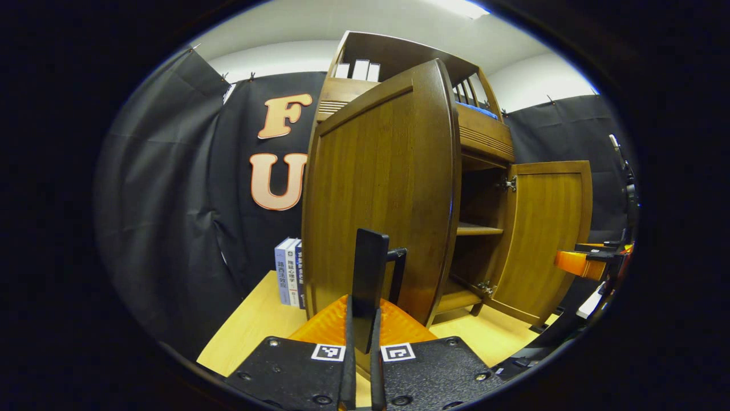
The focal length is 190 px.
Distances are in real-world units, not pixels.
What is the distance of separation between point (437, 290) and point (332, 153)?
0.260m

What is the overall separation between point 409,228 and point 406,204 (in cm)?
2.1

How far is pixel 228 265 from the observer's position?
0.783m

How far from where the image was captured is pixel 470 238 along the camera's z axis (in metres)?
0.592

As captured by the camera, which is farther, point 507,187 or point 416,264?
point 507,187

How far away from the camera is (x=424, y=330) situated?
0.077m

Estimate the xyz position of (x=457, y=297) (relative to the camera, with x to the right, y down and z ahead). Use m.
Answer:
(0.329, 0.353, 0.512)

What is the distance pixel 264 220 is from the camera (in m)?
0.856

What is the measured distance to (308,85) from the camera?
817 millimetres

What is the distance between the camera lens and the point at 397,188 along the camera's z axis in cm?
15.2

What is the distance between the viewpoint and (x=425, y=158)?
127mm

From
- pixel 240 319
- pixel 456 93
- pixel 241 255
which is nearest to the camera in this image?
pixel 240 319

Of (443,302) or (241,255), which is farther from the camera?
(241,255)

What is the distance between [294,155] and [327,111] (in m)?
0.592

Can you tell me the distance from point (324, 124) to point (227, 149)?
84.5 centimetres

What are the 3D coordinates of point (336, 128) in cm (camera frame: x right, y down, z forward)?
(-4.4, -15.1, 27.3)

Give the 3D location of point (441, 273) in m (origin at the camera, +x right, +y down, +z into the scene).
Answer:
(0.053, 0.050, 0.110)

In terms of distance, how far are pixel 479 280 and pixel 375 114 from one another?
0.654 metres

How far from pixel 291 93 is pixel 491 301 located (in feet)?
4.761

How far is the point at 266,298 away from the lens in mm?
536

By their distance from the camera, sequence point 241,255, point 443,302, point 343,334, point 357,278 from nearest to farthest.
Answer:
point 343,334, point 357,278, point 443,302, point 241,255

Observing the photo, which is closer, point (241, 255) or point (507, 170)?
point (507, 170)

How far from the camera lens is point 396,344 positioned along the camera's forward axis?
6.6 centimetres
